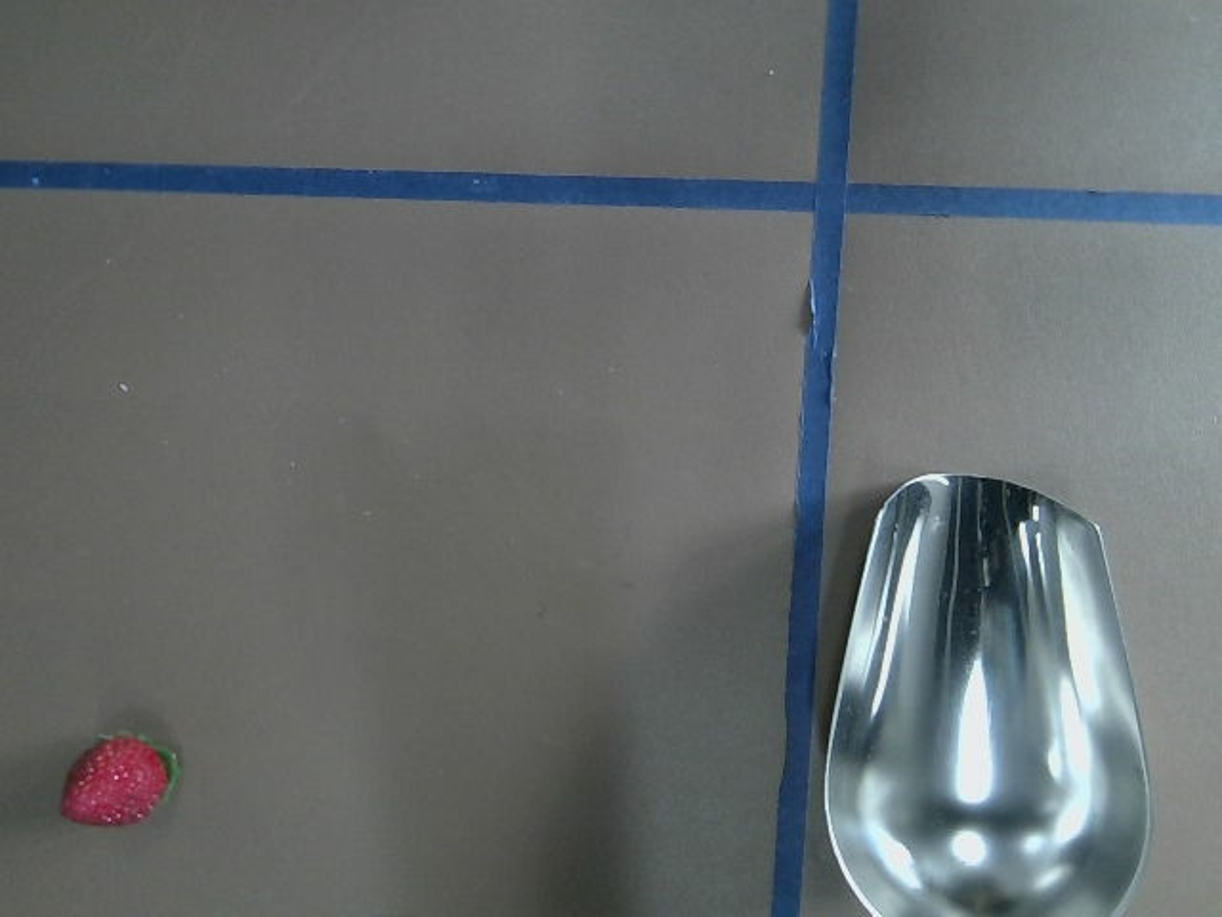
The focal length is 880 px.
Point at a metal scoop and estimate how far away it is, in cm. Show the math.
Location: (984, 700)
Edge pixels: (837, 695), (1135, 695)
Span in the image = 1135 - 837 = 298 px
Actual span: about 9.5 cm
Depth = focal length * actual span / span in the image = 880 * 9.5 / 298 = 28.1 cm
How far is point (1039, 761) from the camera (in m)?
0.286
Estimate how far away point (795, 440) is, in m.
0.307
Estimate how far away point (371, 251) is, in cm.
31.5
